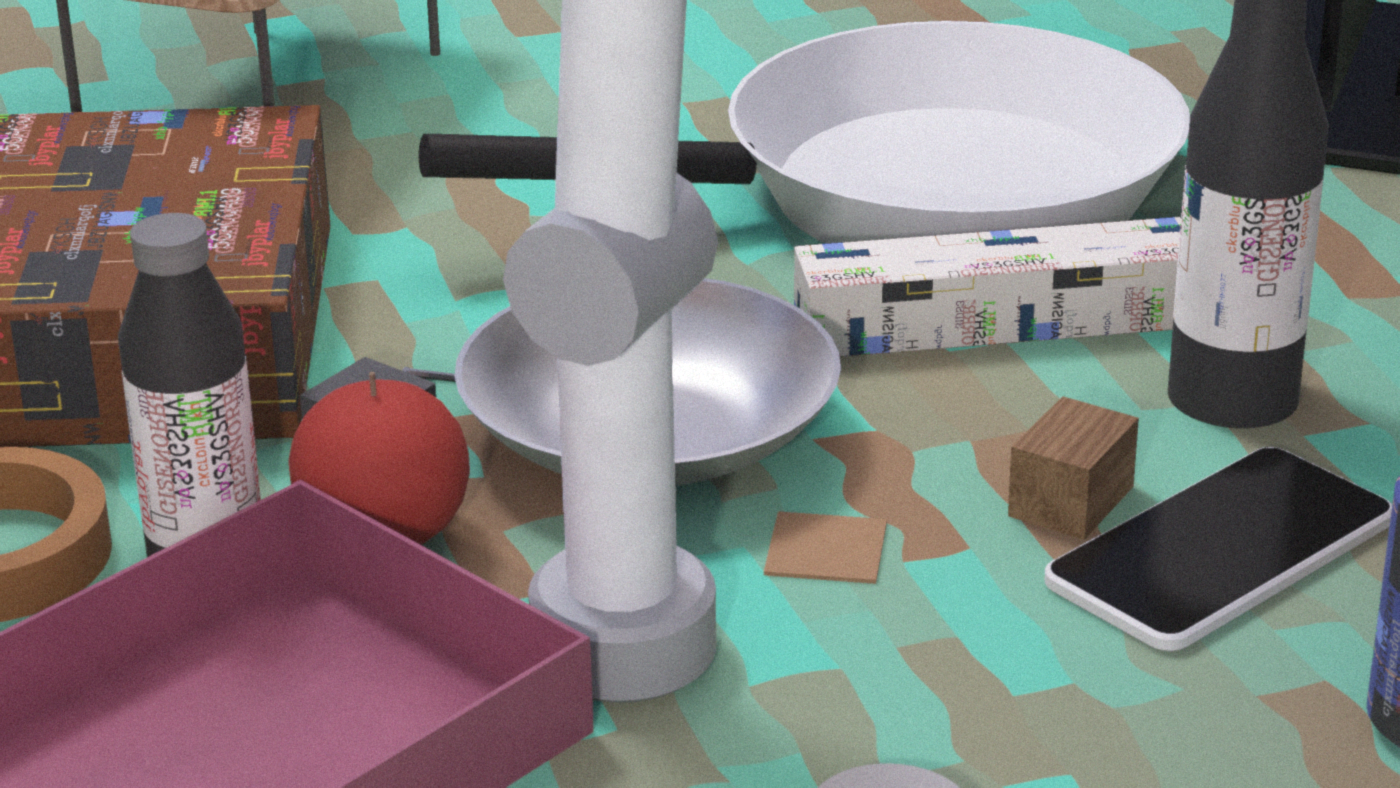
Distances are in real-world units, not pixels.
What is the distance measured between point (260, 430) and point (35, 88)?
1.435ft

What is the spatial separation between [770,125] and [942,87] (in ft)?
0.38

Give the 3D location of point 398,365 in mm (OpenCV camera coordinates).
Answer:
(-143, -14, 1337)

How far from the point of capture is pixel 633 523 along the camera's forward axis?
1.07m

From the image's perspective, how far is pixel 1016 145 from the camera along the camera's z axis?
1531mm

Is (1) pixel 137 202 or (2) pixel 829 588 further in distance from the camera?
(1) pixel 137 202

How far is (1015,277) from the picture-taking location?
133.0 cm

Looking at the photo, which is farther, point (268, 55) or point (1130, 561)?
point (268, 55)

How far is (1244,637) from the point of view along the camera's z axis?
113.5cm

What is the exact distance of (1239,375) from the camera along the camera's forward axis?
126.3cm

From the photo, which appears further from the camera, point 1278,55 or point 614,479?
point 1278,55

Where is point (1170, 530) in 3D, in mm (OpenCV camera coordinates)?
(198, 58, 1189)

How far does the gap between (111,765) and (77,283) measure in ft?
0.92

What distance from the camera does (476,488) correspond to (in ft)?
4.07

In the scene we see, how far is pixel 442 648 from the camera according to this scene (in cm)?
113.0

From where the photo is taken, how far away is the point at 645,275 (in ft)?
3.31

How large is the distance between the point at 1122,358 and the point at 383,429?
1.231 feet
